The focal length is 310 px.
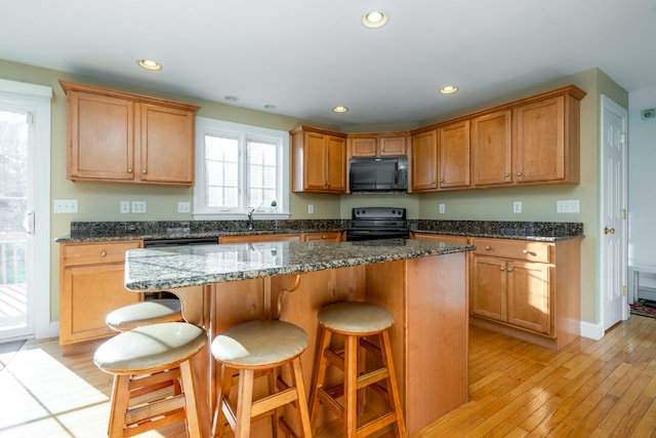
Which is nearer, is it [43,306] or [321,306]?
[321,306]

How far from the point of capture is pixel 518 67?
271cm

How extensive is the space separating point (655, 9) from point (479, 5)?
114 centimetres

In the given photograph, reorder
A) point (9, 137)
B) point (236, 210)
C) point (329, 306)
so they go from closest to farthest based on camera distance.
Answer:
point (329, 306) < point (9, 137) < point (236, 210)

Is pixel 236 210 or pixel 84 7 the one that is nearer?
pixel 84 7

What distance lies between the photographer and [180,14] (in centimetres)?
202

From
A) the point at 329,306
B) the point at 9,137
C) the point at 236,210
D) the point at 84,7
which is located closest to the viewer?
the point at 329,306

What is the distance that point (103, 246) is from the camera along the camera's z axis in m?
2.46

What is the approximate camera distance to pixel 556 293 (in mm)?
2463

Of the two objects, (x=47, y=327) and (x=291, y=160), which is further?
(x=291, y=160)

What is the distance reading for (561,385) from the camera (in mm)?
1970

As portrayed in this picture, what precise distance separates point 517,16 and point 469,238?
182cm

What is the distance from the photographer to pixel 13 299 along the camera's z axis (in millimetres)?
2705

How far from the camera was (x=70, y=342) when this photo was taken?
236 centimetres

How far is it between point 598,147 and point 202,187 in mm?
3881

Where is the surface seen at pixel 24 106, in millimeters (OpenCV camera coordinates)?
(-2625, -974, 2670)

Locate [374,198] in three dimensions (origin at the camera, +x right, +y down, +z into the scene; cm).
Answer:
(68, -30, 448)

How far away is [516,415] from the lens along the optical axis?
167cm

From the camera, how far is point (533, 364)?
2.26 m

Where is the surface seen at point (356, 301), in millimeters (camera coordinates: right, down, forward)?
(153, 445, 1676)

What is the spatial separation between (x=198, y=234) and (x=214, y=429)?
1.92 m

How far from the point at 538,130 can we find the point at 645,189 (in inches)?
84.9

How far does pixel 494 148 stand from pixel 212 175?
10.2ft
